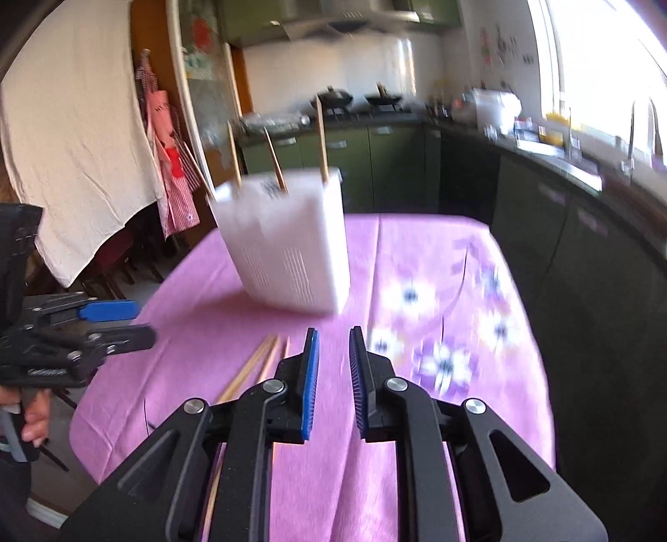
spatial distance the spot at [191, 282] to the spot at [442, 124] (inches): 59.9
camera depth of the spot at [191, 282] (inches): 16.2
camera depth of the spot at [185, 198] (inches): 43.9
depth to the spot at [484, 382] (inches): 8.1
closest to lens, the spot at [497, 113] or the spot at [442, 124]: spot at [497, 113]
